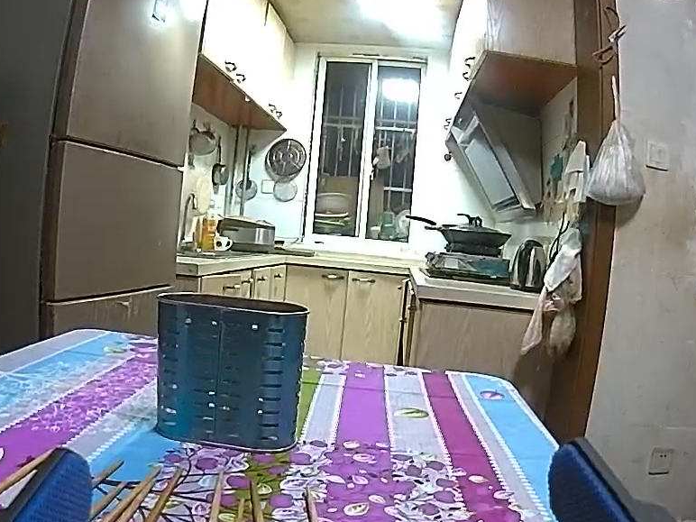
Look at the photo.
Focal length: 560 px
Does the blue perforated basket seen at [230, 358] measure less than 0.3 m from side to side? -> yes
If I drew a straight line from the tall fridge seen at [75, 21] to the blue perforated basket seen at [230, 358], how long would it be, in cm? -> Roughly 96.0 cm.
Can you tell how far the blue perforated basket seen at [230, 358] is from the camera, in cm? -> Its depth is about 51.9 cm.
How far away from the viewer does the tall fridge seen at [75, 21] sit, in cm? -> 103.0 cm, roughly.
